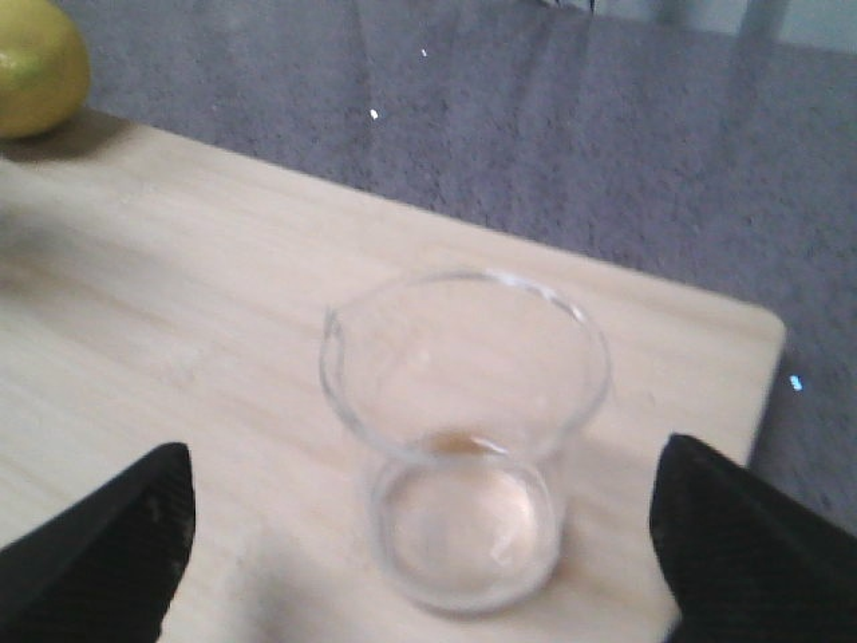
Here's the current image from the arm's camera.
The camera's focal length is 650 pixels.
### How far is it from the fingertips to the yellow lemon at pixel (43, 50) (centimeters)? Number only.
26.1

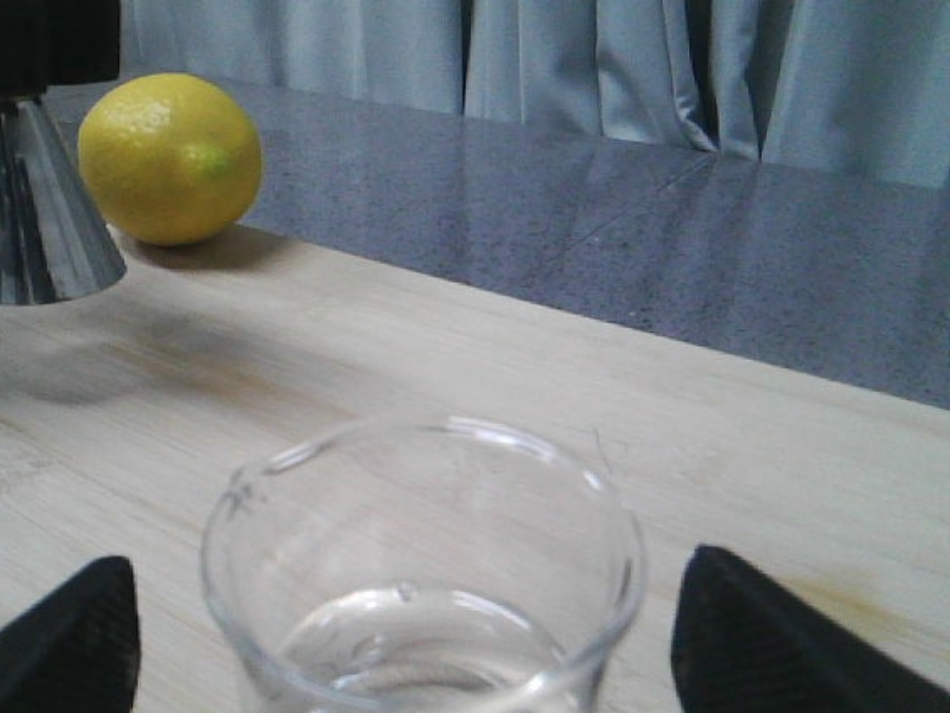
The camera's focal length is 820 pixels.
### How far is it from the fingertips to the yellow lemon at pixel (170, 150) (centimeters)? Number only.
22.7

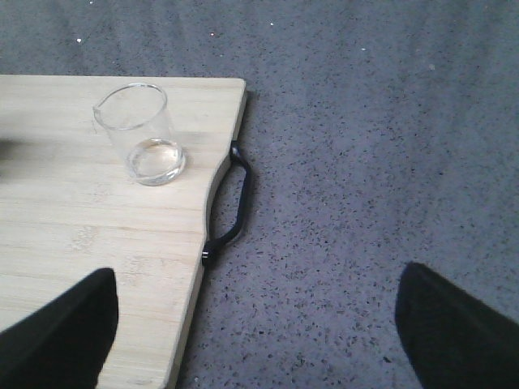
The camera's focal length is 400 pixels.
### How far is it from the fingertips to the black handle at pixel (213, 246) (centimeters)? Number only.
15.3

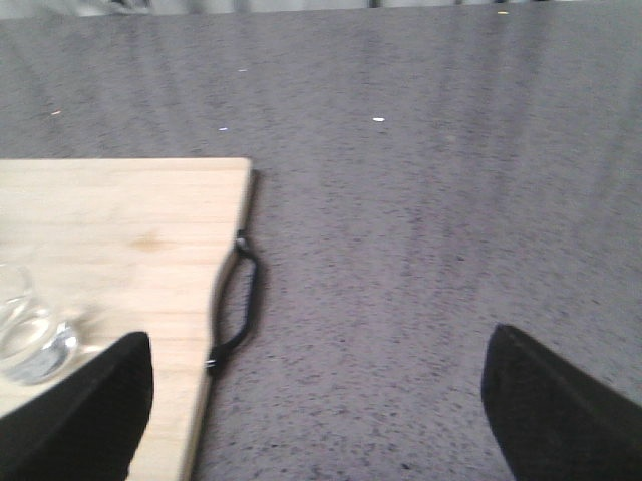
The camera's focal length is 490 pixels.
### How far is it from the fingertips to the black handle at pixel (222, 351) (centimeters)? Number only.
20.3

